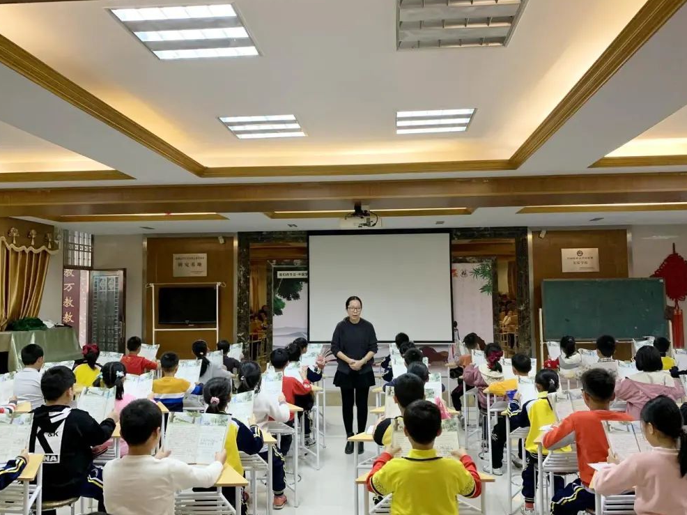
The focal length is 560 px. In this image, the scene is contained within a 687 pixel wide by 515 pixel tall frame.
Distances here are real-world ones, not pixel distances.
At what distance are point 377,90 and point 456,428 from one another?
224 centimetres

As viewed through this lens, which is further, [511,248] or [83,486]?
[511,248]

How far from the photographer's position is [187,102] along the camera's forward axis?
385cm

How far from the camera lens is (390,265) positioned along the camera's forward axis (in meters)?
8.50

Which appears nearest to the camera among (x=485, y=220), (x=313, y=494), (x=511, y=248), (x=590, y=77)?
(x=590, y=77)

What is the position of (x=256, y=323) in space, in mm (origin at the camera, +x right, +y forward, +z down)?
(-1582, 10176, 1211)

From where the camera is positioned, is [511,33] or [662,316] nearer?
[511,33]

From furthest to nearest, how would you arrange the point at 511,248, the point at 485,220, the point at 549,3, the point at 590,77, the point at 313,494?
1. the point at 511,248
2. the point at 485,220
3. the point at 313,494
4. the point at 590,77
5. the point at 549,3

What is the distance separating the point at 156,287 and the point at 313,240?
2881 millimetres

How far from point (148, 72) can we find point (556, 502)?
3222mm

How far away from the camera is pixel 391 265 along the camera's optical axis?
8.49 m

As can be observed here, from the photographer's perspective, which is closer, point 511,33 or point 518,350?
point 511,33

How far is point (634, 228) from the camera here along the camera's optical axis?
885 cm

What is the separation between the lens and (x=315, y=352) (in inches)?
234

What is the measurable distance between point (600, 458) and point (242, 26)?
2.67m

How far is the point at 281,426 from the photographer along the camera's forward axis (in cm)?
399

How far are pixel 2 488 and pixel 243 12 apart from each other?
93.9 inches

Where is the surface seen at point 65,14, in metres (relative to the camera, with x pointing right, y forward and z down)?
(-1.31, 2.66, -1.15)

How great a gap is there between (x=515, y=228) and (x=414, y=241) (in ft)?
5.71

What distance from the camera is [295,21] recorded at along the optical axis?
2716 mm

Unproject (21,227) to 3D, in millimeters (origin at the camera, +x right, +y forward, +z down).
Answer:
(-4373, 7649, -405)

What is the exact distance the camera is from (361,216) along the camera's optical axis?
5.79 m

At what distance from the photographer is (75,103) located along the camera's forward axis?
10.9ft
